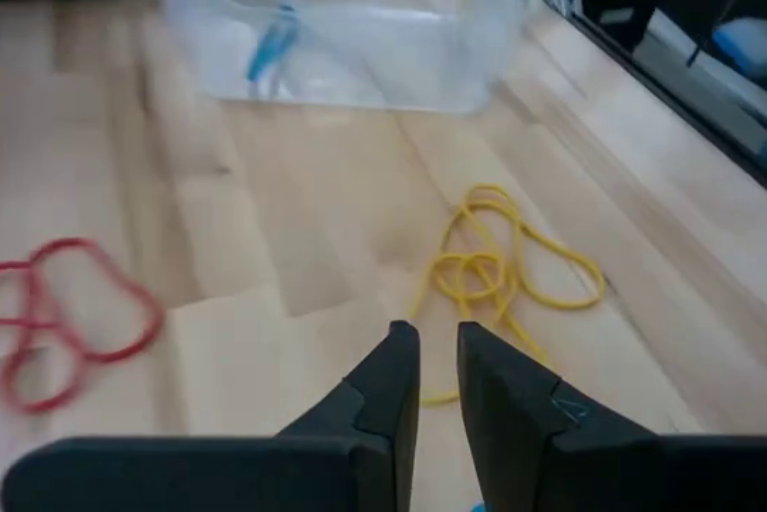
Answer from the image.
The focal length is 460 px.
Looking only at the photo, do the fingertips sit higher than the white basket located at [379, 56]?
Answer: no
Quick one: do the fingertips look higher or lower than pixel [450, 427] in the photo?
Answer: higher
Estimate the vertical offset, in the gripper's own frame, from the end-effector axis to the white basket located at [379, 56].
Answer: up by 79 mm
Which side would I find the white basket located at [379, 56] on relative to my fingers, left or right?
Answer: left
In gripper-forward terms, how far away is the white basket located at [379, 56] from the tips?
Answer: 237 mm
